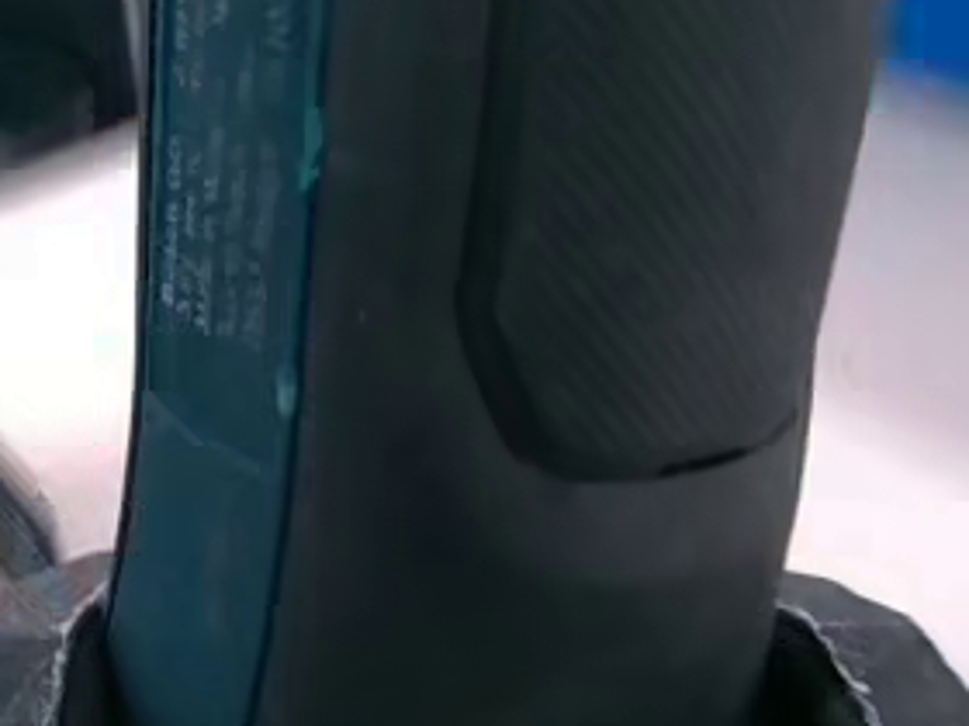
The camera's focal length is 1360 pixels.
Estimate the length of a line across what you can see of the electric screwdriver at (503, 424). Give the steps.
Real size ~ 3.3 cm
Edge pixels: (137, 406), (804, 439)
Apparent size = sqrt((804 - 137)**2 + (439 - 406)**2) = 668 px
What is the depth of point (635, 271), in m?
0.059
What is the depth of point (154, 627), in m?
0.071
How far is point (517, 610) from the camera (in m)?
0.063
